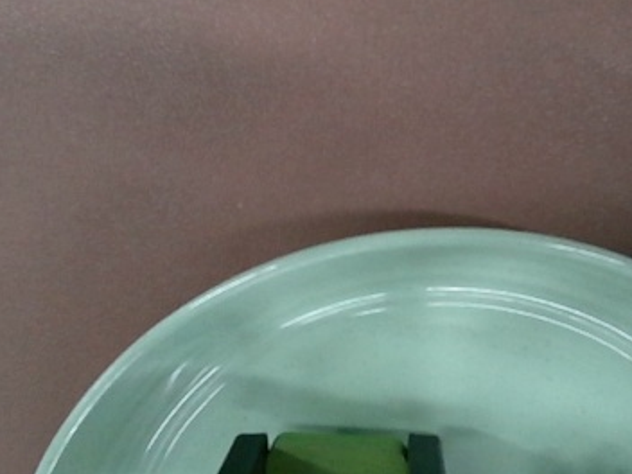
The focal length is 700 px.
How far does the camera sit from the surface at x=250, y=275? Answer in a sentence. Measured from the camera, the surface at x=250, y=275 is 5.3 inches away.
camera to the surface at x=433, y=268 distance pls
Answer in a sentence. Looking through the camera, the surface at x=433, y=268 is about 5.6 inches away.
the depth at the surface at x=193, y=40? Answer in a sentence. The camera is separated from the surface at x=193, y=40 by 6.3 inches.
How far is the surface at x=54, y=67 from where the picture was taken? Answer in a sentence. The camera depth at the surface at x=54, y=67 is 6.5 inches.
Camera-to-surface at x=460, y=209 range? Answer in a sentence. The camera is separated from the surface at x=460, y=209 by 6.3 inches.
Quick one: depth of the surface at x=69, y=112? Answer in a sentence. The surface at x=69, y=112 lies at roughly 6.5 inches from the camera.
